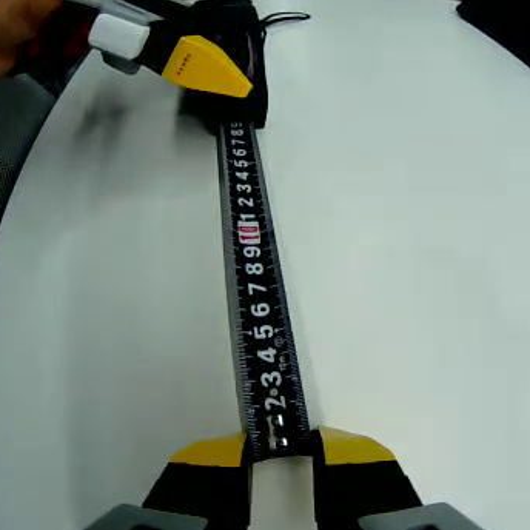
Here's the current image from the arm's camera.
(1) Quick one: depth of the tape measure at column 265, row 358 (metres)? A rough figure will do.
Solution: 0.13 metres, roughly.
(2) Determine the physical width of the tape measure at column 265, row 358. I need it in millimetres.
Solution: Around 23 millimetres, I'd say.
